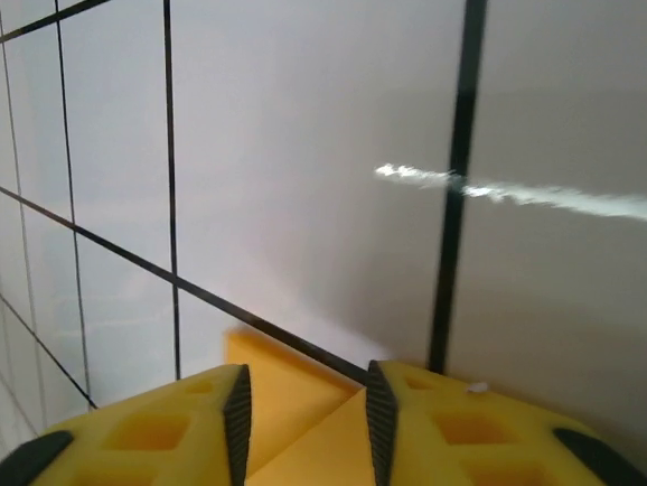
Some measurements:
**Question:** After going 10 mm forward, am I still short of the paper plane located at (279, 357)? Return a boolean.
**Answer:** true

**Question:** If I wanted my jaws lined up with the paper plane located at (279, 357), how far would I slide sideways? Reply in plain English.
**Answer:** Around 8 mm left.

